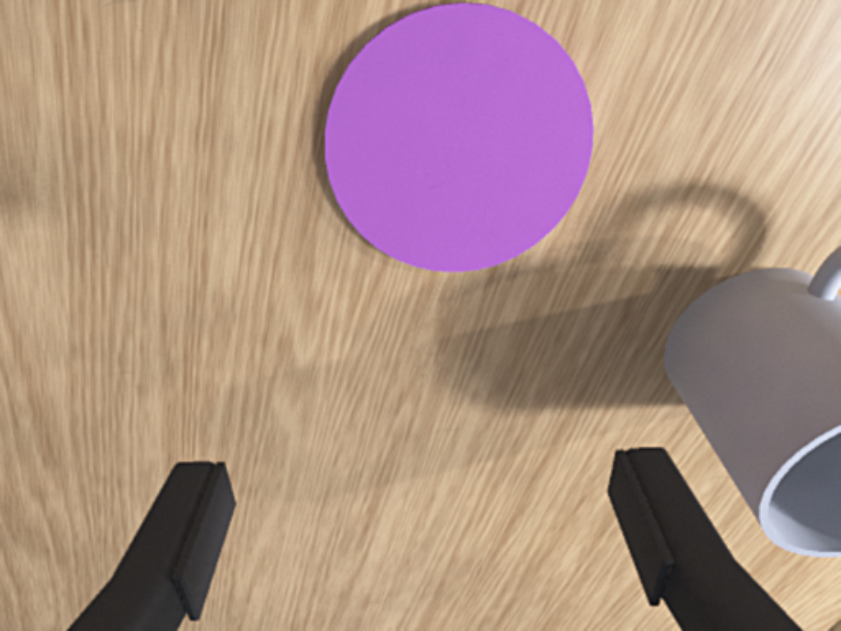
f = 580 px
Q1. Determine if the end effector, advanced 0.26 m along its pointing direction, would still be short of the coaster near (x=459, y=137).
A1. no

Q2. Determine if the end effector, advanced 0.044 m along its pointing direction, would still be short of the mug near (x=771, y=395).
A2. yes

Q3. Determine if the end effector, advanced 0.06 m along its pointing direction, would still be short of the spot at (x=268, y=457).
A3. yes

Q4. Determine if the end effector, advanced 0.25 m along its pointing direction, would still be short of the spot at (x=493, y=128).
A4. no

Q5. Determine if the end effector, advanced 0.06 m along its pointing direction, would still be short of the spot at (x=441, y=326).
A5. yes

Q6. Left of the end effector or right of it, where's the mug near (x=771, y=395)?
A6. right

